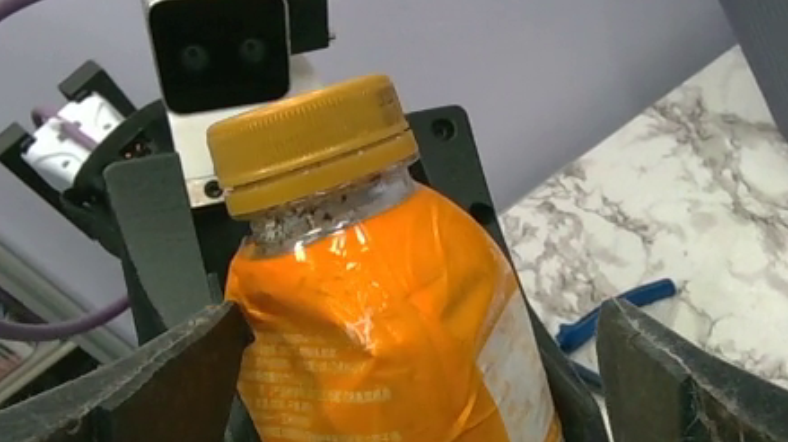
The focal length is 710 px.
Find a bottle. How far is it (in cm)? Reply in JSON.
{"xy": [394, 385], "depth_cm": 11.9}
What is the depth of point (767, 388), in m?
0.09
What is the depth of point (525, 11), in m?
0.76
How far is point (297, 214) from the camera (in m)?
0.13
